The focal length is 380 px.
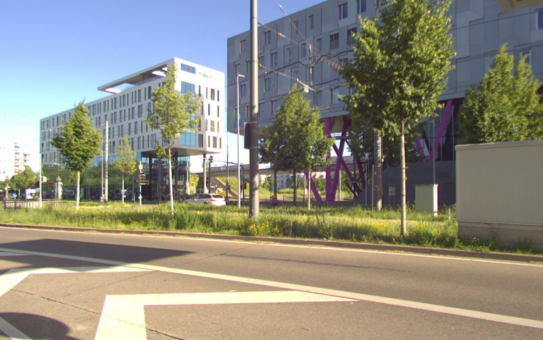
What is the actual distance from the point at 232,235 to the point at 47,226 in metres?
8.83

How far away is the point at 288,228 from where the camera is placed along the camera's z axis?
1054cm

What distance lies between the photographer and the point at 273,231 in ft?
34.9

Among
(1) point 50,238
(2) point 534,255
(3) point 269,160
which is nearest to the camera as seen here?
(2) point 534,255

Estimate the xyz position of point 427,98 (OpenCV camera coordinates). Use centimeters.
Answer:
(389, -172, 970)

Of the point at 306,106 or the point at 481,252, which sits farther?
the point at 306,106

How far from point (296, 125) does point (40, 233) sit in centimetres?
3245

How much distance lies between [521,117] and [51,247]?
20.0 m

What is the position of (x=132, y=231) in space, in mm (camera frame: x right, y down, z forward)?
(-4556, 1971, 12310)

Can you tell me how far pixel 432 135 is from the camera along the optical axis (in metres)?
46.7

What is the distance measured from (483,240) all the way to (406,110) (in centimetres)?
362

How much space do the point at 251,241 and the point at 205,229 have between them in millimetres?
2279

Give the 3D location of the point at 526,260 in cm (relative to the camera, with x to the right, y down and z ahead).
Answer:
(468, 162, 710)

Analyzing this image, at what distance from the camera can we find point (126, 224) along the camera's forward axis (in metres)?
14.1

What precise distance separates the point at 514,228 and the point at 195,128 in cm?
1313

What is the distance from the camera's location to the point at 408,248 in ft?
26.8

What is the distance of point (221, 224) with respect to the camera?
12.2m

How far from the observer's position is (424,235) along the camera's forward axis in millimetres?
8565

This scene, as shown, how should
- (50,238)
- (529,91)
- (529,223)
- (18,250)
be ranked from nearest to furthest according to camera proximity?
(529,223) < (18,250) < (50,238) < (529,91)

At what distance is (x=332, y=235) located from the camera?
9493mm

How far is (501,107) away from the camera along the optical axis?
17365 millimetres

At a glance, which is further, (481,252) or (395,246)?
(395,246)

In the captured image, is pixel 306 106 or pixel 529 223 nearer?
pixel 529 223
